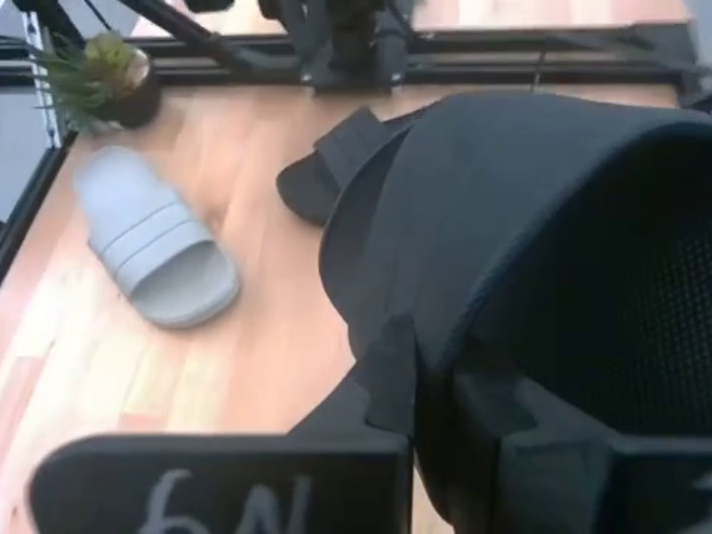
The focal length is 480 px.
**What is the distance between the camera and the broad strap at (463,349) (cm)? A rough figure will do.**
Close to 8 cm.

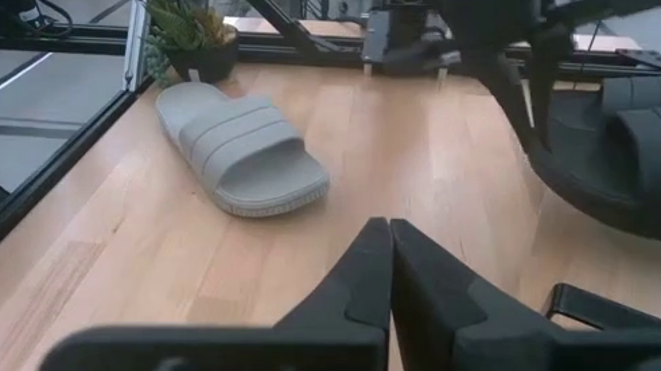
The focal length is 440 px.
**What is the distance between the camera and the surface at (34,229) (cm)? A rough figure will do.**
Close to 40 cm.

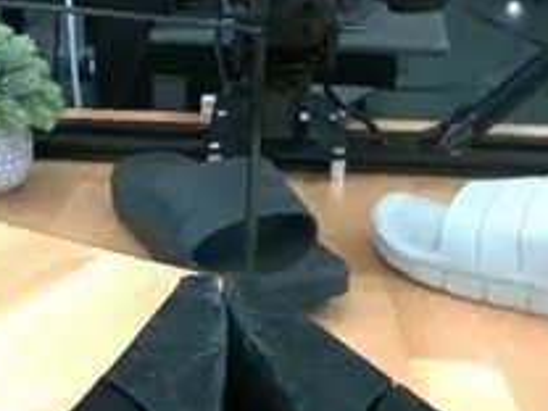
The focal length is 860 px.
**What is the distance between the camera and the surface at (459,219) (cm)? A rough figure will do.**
Close to 55 cm.

